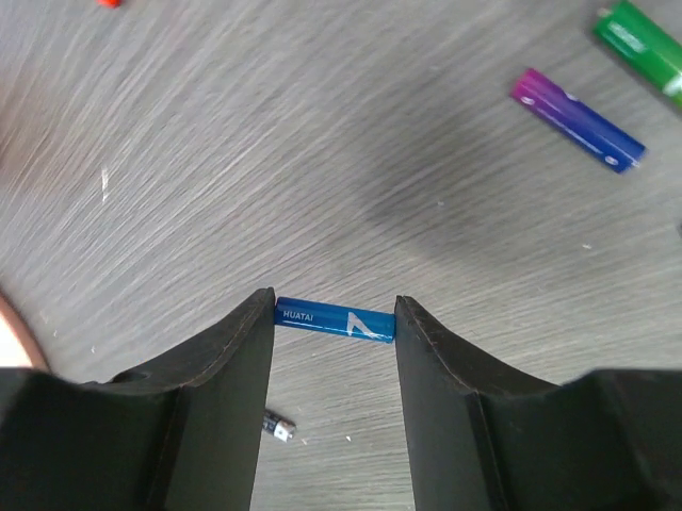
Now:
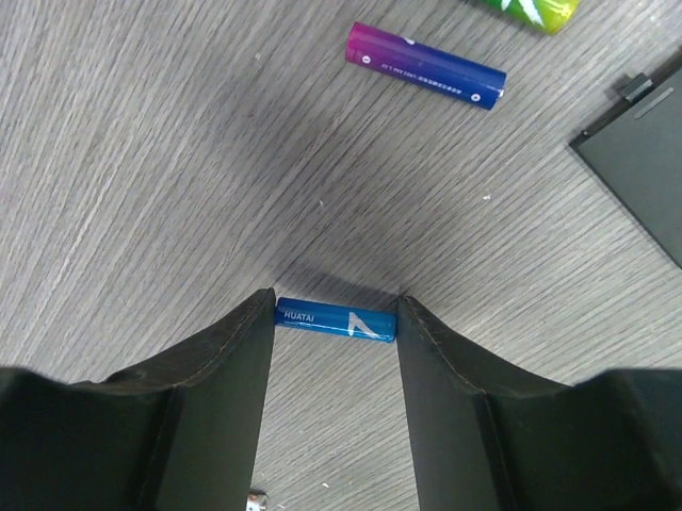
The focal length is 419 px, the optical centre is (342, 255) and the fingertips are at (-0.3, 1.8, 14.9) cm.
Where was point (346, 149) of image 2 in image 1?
[479, 166]
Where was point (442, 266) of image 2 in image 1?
[524, 291]
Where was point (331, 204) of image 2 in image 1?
[448, 208]
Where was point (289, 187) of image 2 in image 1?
[417, 182]
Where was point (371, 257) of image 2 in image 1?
[464, 262]
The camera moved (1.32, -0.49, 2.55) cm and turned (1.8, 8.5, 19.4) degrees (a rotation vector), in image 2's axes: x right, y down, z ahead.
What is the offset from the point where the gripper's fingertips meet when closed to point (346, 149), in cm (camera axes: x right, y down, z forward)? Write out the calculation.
In image 1: (479, 166)
Lens distortion: small
Corrected for the turn = (479, 166) rotated by (-1.8, -8.5, -19.4) degrees = (380, 153)
Parallax in x = 380 − 346 = 34 px
Pixels from centre = 380 − 342 = 38 px
Depth = (focal length × move right − pixels from centre × move ahead) / parallax = (419 × 1.32 − 38 × 2.55) / 34 = (553.08 − 96.9) / 34 = 456.18 / 34 = 13.4 cm
Right of the camera = (x − centre x) × depth / focal length = (346 − 342) × 13.4 / 419 = 0.1 cm
Down from the camera = (y − centre y) × depth / focal length = (149 − 255) × 13.4 / 419 = -3.4 cm
Offset = (right, down, depth) − fingertips = (0.1, -3.4, 13.4) − (-0.3, 1.8, 14.9) = (0.4, -5.2, -1.5) cm
Between the fingers? no
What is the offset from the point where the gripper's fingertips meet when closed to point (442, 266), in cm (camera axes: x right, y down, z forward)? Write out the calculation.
In image 1: (524, 291)
Lens distortion: small
Corrected for the turn = (524, 291) rotated by (-1.8, -8.5, -19.4) degrees = (459, 253)
Parallax in x = 459 − 442 = 17 px
Pixels from centre = 459 − 342 = 117 px
Depth = (focal length × move right − pixels from centre × move ahead) / parallax = (419 × 1.32 − 117 × 2.55) / 17 = (553.08 − 298.35) / 17 = 254.73 / 17 = 15.0 cm
Right of the camera = (x − centre x) × depth / focal length = (442 − 342) × 15.0 / 419 = 3.6 cm
Down from the camera = (y − centre y) × depth / focal length = (266 − 255) × 15.0 / 419 = 0.4 cm
Offset = (right, down, depth) − fingertips = (3.6, 0.4, 15.0) − (-0.3, 1.8, 14.9) = (3.9, -1.4, 0.1) cm
Between the fingers? maybe
